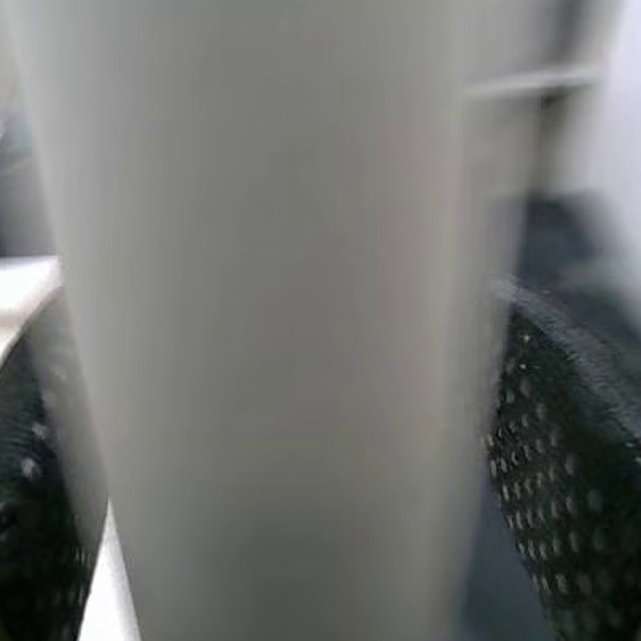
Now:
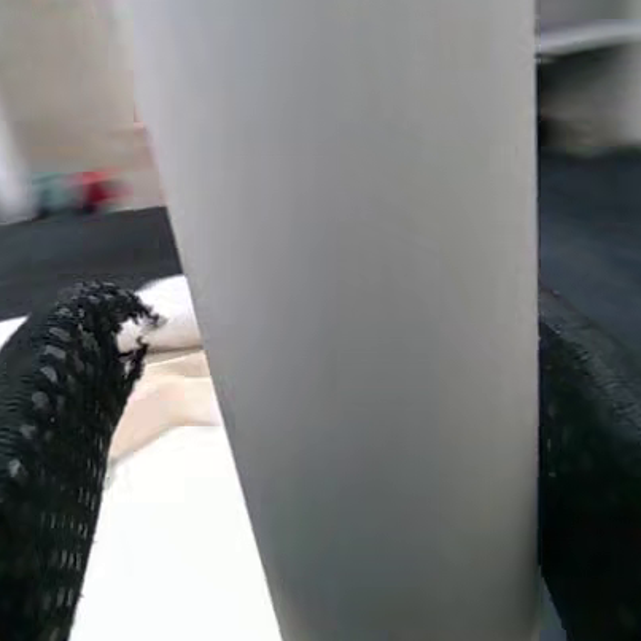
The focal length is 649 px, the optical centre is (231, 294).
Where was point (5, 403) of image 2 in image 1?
on the gripper
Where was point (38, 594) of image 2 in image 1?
on the gripper
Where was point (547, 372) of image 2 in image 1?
on the gripper
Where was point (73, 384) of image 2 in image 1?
on the gripper
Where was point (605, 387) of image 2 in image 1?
on the gripper
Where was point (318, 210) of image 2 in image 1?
out of view
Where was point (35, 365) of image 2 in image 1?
on the gripper
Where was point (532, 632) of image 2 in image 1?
on the gripper
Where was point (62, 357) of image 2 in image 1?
on the gripper
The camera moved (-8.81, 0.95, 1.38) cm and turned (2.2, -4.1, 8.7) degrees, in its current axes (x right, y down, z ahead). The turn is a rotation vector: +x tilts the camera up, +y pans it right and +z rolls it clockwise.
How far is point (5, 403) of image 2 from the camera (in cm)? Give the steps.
In image 1: it moves with the camera, so can't triangulate
Depth ~ 6.5 cm
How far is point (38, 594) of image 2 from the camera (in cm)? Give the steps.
In image 1: it moves with the camera, so can't triangulate
Depth ~ 6.1 cm
